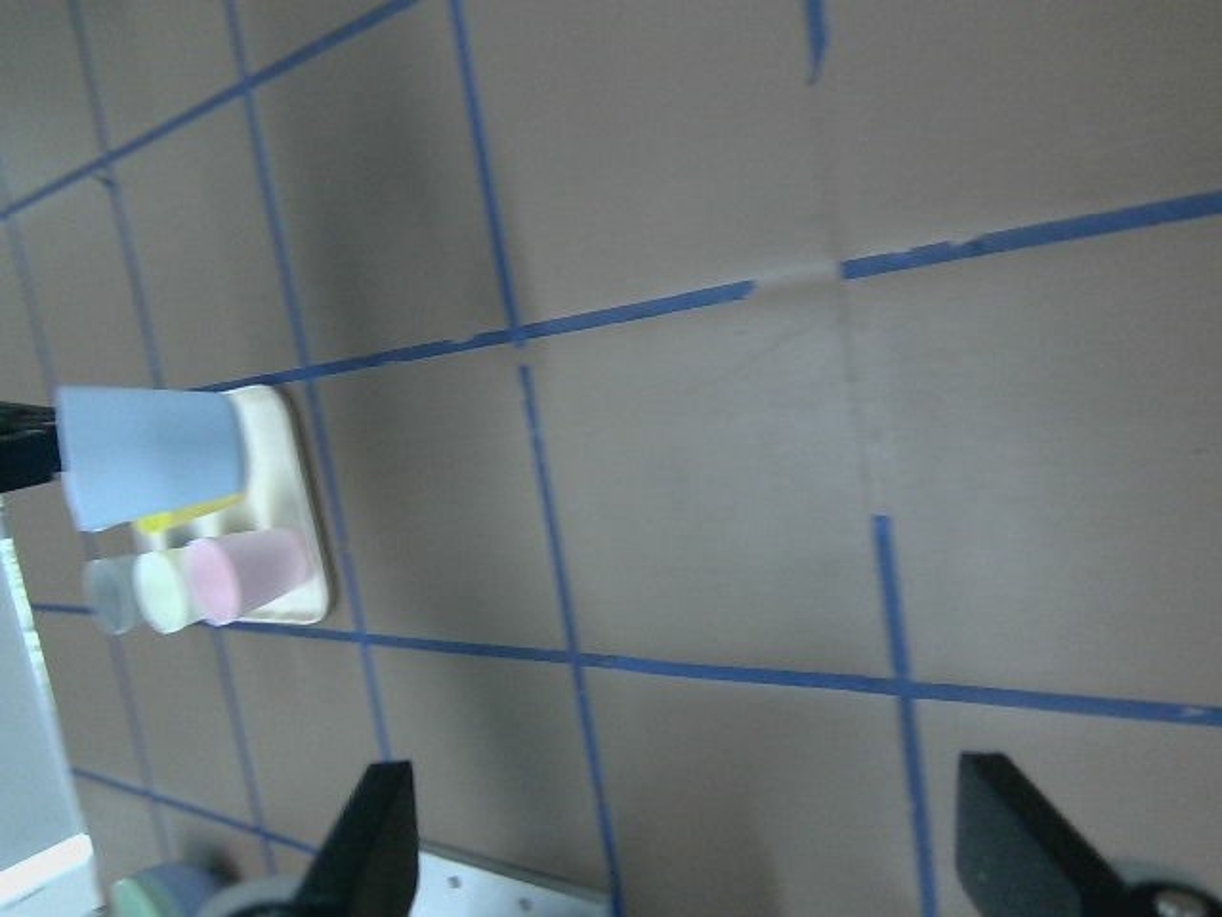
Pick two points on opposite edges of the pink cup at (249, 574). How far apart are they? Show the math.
Actual size ≈ 6.6 cm
Endpoints: (236, 533), (260, 605)
Apparent size = √((260 - 236)² + (605 - 533)²) = 76 px
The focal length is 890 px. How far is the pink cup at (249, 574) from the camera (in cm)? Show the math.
Depth = focal length · actual size / apparent size = 890 · 6.6 / 76 = 77.3 cm
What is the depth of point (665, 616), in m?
0.597
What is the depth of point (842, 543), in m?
0.514
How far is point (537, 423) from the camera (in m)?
0.627
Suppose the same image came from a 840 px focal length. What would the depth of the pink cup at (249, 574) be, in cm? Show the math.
Depth = focal length · actual size / apparent size = 840 · 6.6 / 76 = 72.9 cm
